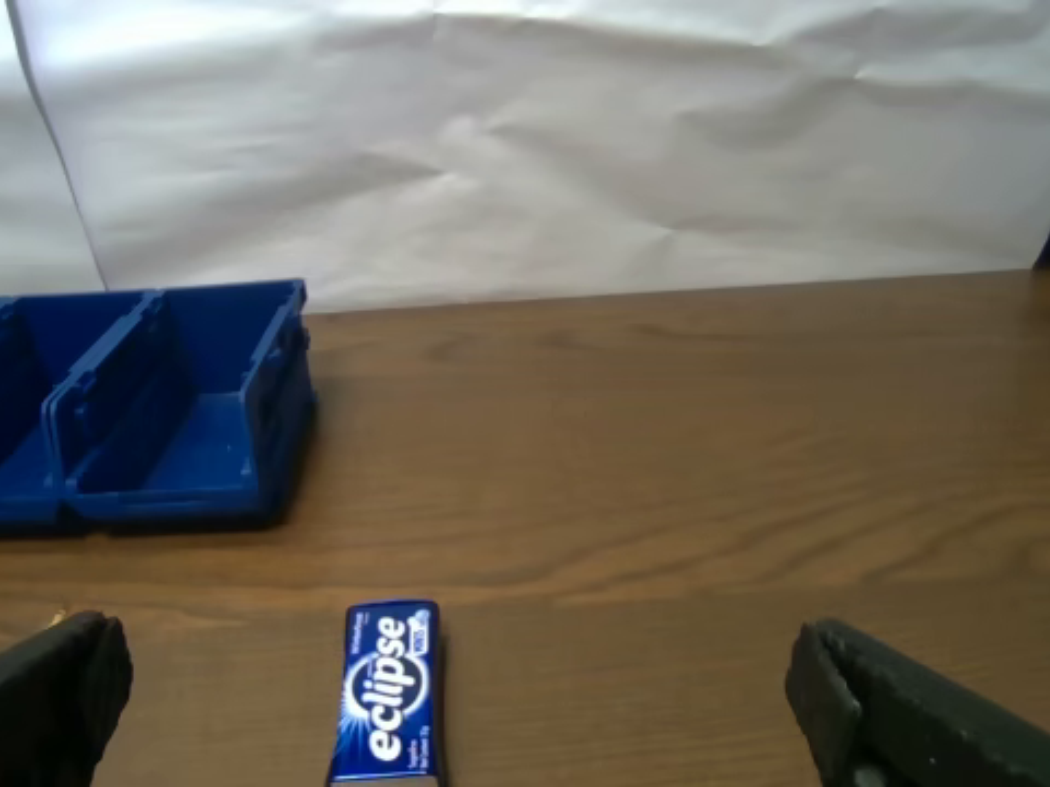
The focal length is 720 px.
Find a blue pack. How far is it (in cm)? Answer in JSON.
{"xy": [386, 694], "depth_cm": 25.7}
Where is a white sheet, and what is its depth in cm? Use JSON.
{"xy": [556, 132], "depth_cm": 54.8}
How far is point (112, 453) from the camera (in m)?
0.384
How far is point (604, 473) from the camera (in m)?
0.404
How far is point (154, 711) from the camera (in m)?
0.284
